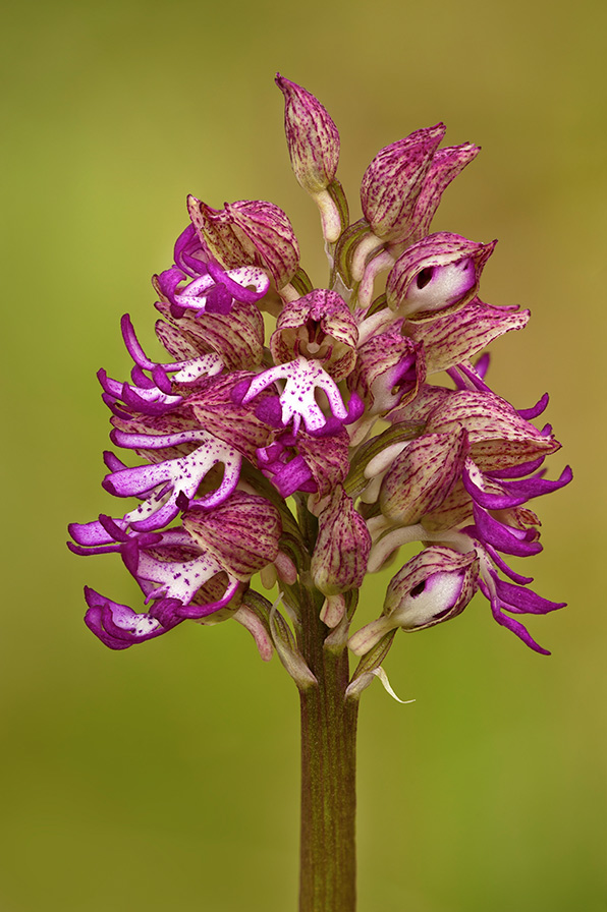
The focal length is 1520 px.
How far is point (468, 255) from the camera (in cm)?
14.0
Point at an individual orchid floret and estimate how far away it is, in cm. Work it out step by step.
Location: (163, 482)
Edge pixels: (69, 531), (232, 448)
Size in pixels = sqrt((232 - 69)^2 + (531 - 448)^2) = 183 px
True size ≈ 1.7 cm
Depth = focal length * true size / size in pixels = 1520 * 1.7 / 183 = 14.1 cm
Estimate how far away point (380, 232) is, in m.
0.146
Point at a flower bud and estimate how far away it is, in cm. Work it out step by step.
Location: (309, 137)
Edge pixels: (279, 73), (324, 189)
Size in pixels = sqrt((324 - 279)^2 + (189 - 73)^2) = 124 px
True size ≈ 1.2 cm
Depth = focal length * true size / size in pixels = 1520 * 1.2 / 124 = 14.7 cm
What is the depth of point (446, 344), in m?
0.145
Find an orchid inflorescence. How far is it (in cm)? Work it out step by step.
Location: (324, 416)
Edge pixels: (268, 656), (390, 147)
Size in pixels = sqrt((390 - 268)^2 + (656 - 147)^2) = 523 px
True size ≈ 4.9 cm
Depth = focal length * true size / size in pixels = 1520 * 4.9 / 523 = 14.2 cm
